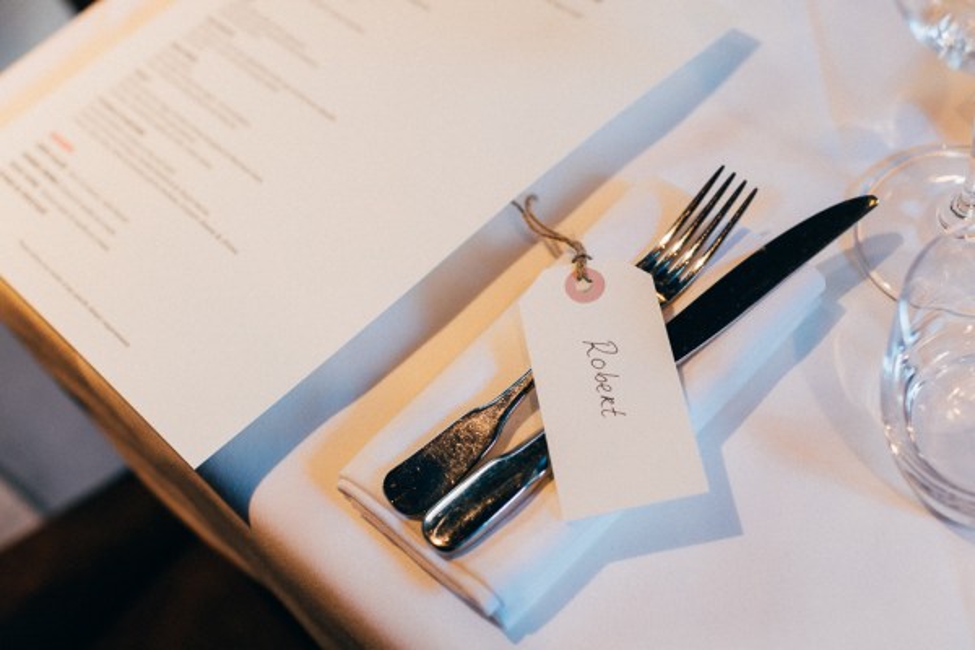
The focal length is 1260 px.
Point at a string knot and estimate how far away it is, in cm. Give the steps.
Pixel: (558, 238)
Endpoints: (512, 202), (590, 278)
Size in pixels = √((590 − 512)² + (278 − 202)²) = 109 px
Actual size ≈ 4.6 cm
Depth = focal length × actual size / size in pixels = 1260 × 4.6 / 109 = 53.2 cm
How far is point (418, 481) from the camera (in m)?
0.482
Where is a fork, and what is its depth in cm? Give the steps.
Pixel: (496, 413)
Endpoints: (392, 504), (753, 189)
Size in pixels = √((753 − 392)² + (504 − 189)²) = 479 px
Actual size ≈ 18.7 cm
Depth = focal length × actual size / size in pixels = 1260 × 18.7 / 479 = 49.2 cm
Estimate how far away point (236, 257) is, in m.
0.566
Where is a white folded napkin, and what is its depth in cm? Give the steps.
Pixel: (498, 364)
Endpoints: (403, 550), (810, 267)
Size in pixels = √((810 − 403)² + (550 − 267)²) = 496 px
Actual size ≈ 19.5 cm
Depth = focal length × actual size / size in pixels = 1260 × 19.5 / 496 = 49.5 cm
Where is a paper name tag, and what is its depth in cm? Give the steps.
Pixel: (608, 390)
Endpoints: (569, 267), (637, 504)
Size in pixels = √((637 − 569)² + (504 − 267)²) = 247 px
Actual size ≈ 9.7 cm
Depth = focal length × actual size / size in pixels = 1260 × 9.7 / 247 = 49.5 cm
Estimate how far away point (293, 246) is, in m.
0.566
